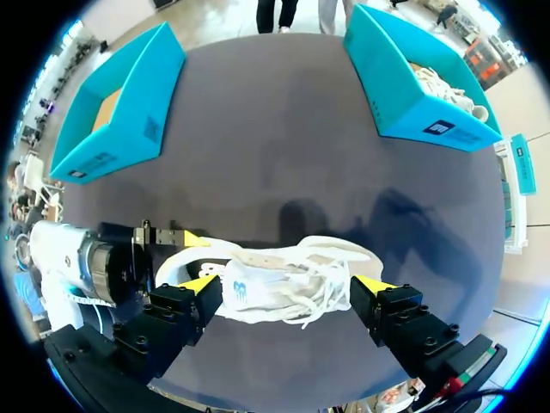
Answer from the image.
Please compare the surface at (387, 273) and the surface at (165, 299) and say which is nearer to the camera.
surface at (165, 299)
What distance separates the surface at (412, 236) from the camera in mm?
273
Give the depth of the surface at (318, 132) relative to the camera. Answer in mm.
276
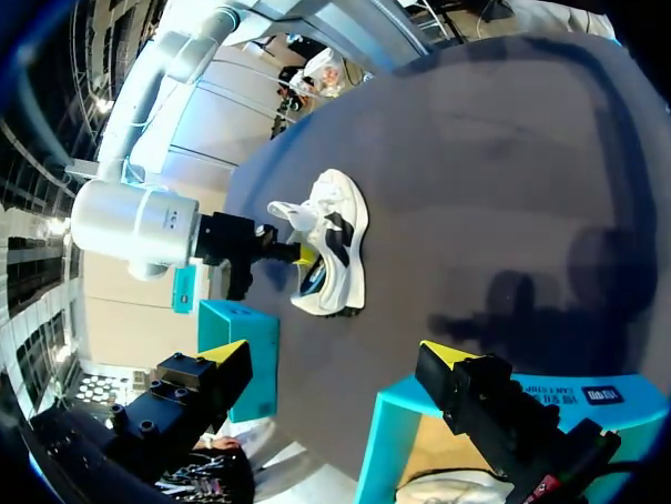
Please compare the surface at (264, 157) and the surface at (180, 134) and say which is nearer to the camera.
surface at (264, 157)
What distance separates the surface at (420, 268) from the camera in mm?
348
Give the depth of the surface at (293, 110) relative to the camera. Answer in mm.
2405
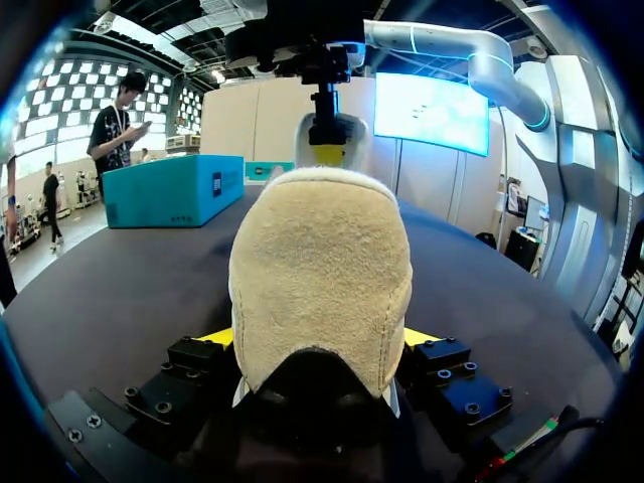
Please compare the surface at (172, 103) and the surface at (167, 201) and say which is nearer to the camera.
surface at (167, 201)
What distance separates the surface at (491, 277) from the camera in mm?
256
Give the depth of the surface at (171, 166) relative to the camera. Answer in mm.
307
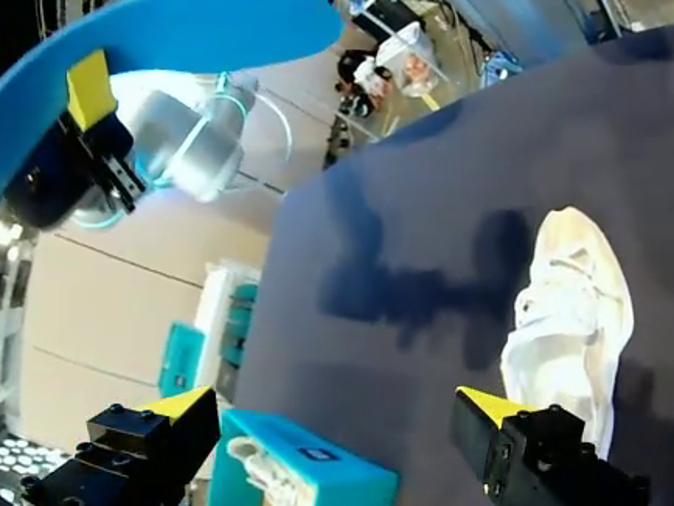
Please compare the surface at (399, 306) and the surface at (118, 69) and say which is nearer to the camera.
surface at (118, 69)
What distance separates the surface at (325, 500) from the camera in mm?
299
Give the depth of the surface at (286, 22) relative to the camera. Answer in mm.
159
